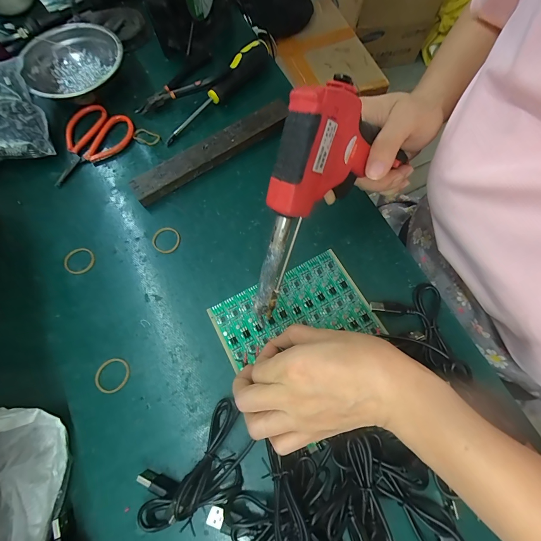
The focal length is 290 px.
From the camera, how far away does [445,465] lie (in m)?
0.18

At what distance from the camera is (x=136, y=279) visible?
30.3cm

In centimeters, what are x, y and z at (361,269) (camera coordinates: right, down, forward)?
(9.4, -0.1, 30.0)

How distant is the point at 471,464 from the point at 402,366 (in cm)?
6.3

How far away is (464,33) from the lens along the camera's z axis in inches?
11.21

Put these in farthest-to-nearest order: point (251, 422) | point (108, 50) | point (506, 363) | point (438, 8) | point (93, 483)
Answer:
point (438, 8) > point (108, 50) > point (506, 363) > point (93, 483) > point (251, 422)

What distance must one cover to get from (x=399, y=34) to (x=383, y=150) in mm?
1533

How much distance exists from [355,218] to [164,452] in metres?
0.29

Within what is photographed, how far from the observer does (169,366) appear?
0.891ft

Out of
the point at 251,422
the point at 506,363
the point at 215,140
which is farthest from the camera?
the point at 215,140

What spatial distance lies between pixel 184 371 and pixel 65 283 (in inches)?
6.26

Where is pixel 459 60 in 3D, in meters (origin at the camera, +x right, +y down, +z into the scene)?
(0.177, -0.197, 0.272)

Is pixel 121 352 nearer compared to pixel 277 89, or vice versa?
pixel 121 352

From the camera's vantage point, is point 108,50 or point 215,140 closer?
point 215,140

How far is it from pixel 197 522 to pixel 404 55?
1.82 metres

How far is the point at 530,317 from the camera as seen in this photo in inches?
7.26

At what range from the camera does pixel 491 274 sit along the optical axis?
0.663 ft

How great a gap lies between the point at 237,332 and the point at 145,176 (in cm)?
20.4

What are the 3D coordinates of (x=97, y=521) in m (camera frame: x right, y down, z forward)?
(-0.137, 0.199, 0.230)

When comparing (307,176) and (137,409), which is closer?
(307,176)

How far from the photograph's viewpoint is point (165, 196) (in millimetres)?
333

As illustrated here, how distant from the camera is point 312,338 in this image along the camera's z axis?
0.24 m

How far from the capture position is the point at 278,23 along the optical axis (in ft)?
2.60
